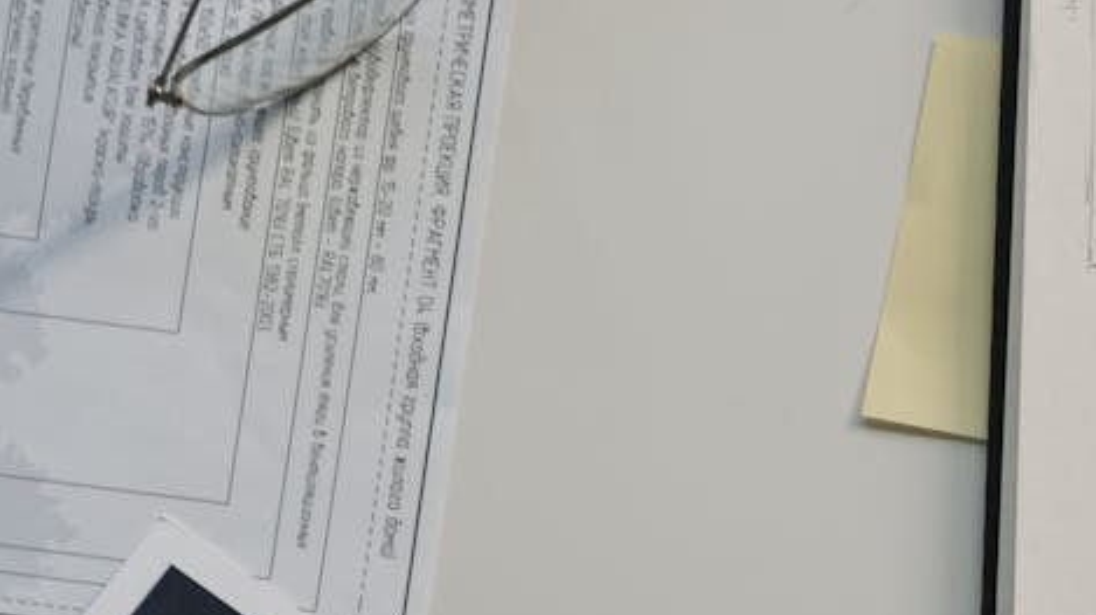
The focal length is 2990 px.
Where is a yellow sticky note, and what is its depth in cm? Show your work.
Location: (945, 253)
Edge pixels: (924, 429), (968, 36)
Span in the image = sqrt((968 - 924)**2 + (429 - 36)**2) = 395 px
True span ~ 7.1 cm
Depth = focal length * true span / span in the image = 2990 * 7.1 / 395 = 53.7 cm
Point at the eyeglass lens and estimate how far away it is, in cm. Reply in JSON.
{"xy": [314, 29], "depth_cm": 54.7}
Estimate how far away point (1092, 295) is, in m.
0.532
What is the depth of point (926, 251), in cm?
54.1
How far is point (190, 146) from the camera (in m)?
0.546
